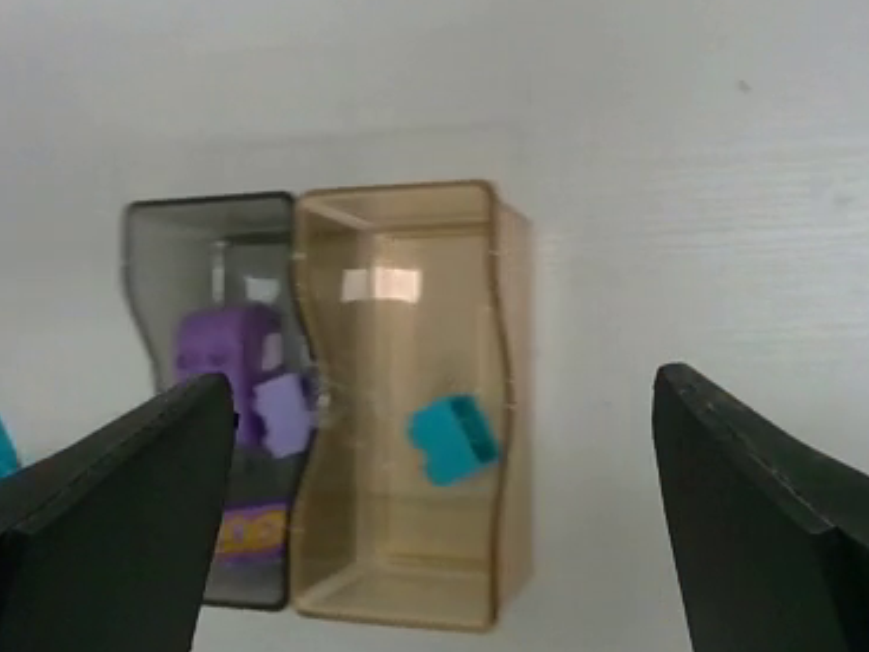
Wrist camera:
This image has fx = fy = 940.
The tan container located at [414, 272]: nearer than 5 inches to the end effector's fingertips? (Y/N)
N
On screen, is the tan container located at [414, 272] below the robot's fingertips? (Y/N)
N
